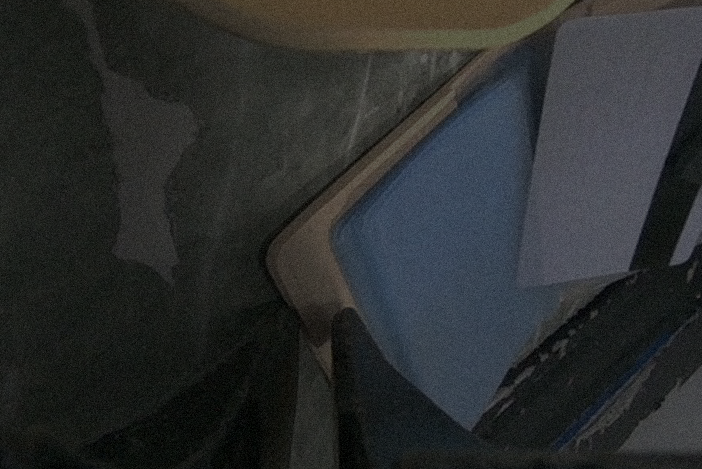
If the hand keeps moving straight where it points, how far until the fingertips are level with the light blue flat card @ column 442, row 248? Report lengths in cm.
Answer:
2.3 centimetres more.
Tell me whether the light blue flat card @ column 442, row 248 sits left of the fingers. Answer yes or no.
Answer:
no
